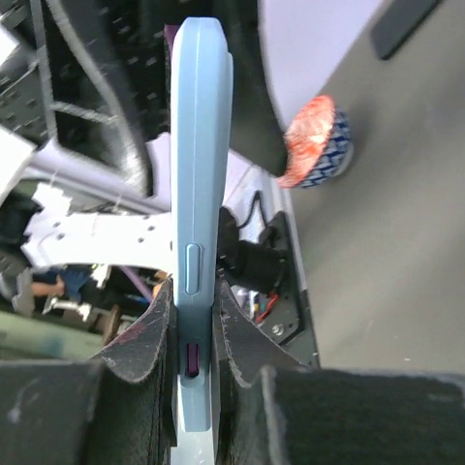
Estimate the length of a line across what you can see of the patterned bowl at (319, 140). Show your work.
Physical size ≈ 10.6 cm
Opposite edges: (312, 186), (326, 96)
Size in pixels = √((326 - 312)² + (186 - 96)²) = 91 px
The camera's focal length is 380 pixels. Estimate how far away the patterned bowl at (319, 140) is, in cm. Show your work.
Depth = focal length · physical size / size in pixels = 380 · 10.6 / 91 = 44.3 cm
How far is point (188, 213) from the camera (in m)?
0.101
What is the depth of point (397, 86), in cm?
41.3
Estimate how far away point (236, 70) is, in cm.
18.9
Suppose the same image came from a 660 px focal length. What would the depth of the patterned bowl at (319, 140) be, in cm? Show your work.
Depth = focal length · physical size / size in pixels = 660 · 10.6 / 91 = 76.9 cm
